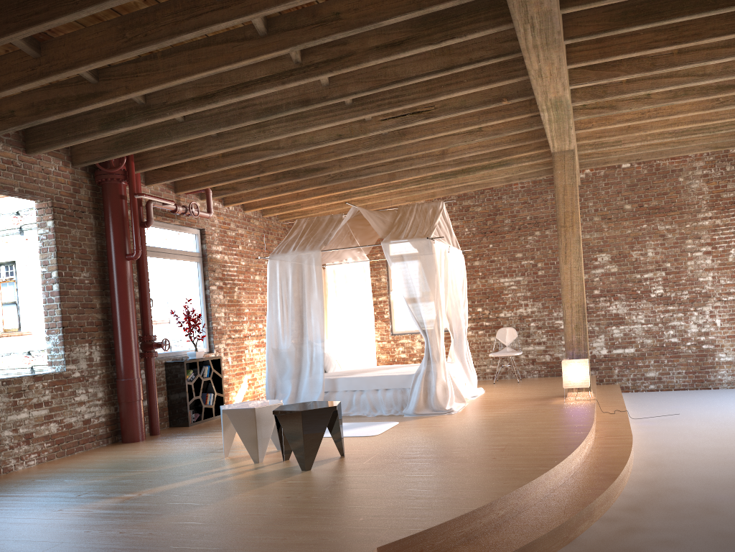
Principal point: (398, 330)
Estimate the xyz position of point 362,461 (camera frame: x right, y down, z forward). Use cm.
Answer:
(-30, 109, 528)

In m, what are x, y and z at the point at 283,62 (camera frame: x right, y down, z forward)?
(-1.00, -2.32, 5.47)

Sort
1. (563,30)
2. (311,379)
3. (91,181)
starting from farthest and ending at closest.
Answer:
(311,379)
(91,181)
(563,30)

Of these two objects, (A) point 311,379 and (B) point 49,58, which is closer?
(B) point 49,58

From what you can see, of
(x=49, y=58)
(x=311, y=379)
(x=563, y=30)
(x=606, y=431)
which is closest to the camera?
(x=49, y=58)

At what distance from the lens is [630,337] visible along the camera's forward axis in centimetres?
1029

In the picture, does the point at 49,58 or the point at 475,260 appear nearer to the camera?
the point at 49,58

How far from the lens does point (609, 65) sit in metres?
6.33

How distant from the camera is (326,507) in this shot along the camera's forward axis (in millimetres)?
4037

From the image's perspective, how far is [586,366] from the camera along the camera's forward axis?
300 inches

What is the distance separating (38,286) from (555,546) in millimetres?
20579

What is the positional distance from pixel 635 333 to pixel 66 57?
28.4ft

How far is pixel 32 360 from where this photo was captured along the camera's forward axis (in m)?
20.3

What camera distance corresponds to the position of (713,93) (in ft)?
23.3

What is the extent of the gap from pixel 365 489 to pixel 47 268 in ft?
14.8

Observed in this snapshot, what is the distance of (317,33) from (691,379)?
26.4 feet

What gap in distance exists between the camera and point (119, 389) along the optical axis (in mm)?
7140

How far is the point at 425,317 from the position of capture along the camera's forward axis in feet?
25.2

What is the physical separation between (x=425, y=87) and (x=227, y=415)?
3693mm

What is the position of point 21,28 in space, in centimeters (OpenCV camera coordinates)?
(-245, -195, 409)

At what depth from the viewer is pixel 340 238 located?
921 cm

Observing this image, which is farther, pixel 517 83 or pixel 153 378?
pixel 153 378

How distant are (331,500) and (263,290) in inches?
277
